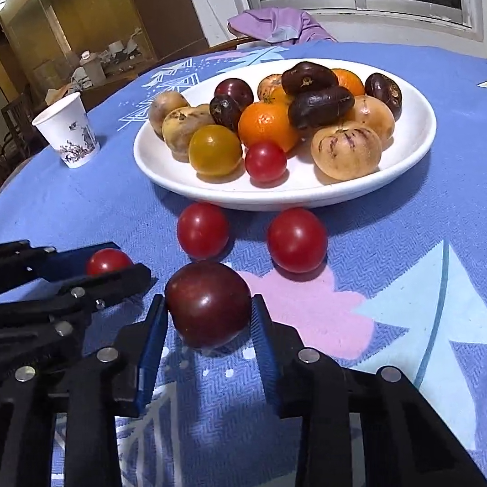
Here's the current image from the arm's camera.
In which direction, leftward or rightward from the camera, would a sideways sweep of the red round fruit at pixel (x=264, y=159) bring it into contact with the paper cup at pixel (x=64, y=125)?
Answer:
Leftward.
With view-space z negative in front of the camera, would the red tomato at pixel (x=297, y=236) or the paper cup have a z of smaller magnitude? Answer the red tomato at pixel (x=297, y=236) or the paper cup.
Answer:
The red tomato.
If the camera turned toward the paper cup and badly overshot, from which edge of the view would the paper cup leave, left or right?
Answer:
Right.
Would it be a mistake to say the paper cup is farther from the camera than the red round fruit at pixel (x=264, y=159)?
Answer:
No.
